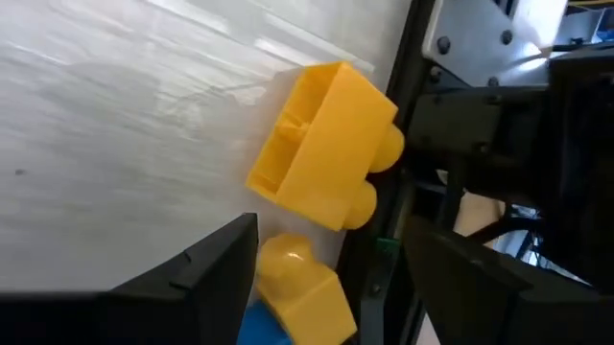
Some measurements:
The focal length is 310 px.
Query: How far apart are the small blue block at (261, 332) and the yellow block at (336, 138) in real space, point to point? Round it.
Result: 4 inches.
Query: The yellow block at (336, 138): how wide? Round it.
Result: 2 inches.
